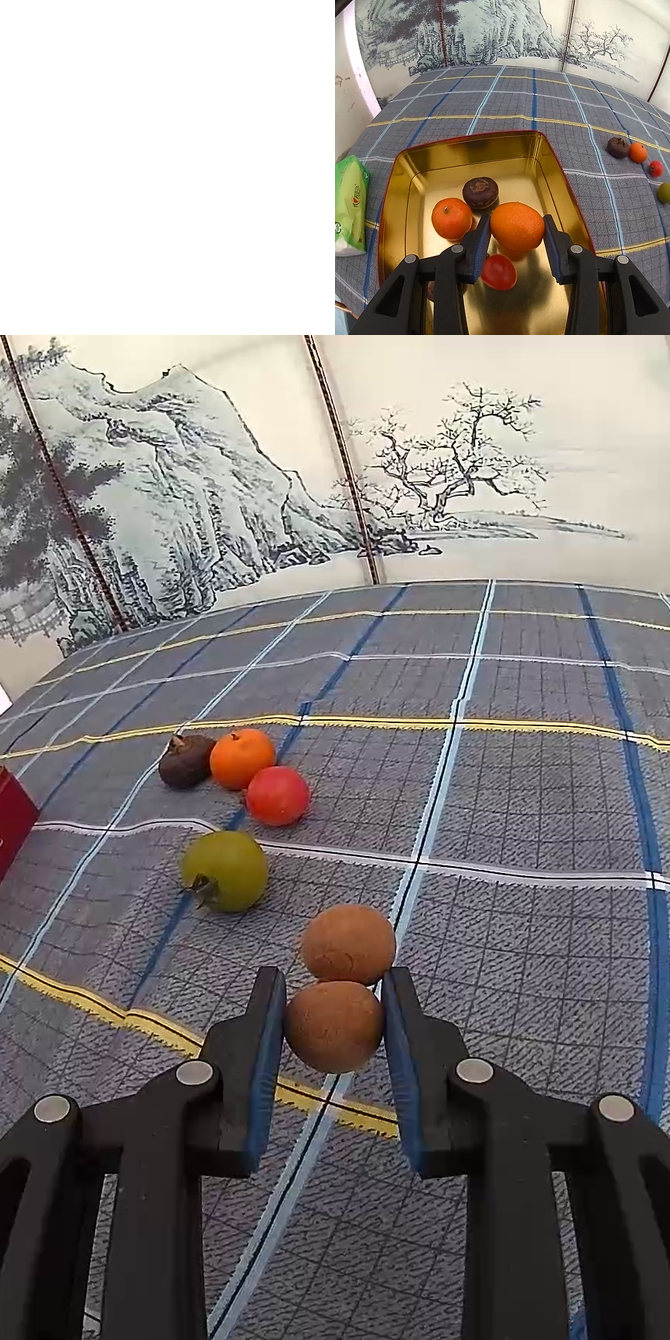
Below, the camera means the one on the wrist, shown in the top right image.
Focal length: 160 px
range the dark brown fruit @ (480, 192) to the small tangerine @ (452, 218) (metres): 0.040
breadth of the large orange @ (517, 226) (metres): 0.039
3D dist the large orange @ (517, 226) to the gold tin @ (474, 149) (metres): 0.117
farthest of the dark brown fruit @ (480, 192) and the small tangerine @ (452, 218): dark brown fruit
